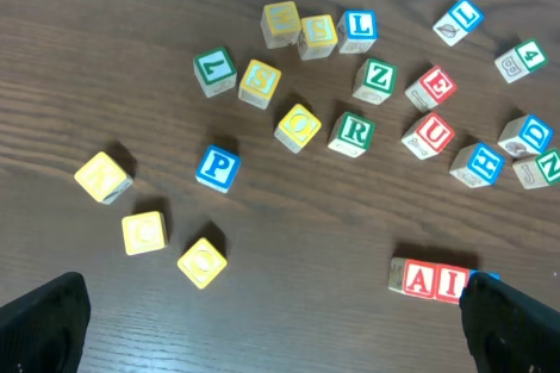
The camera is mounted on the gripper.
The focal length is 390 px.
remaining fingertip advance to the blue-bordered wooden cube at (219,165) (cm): 22.1
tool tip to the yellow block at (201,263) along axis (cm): 17.2
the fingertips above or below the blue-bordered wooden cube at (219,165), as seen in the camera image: below
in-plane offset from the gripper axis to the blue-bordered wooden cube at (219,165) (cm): left: 4.4, down: 7.7
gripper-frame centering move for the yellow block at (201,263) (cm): left: 5.6, down: 14.1
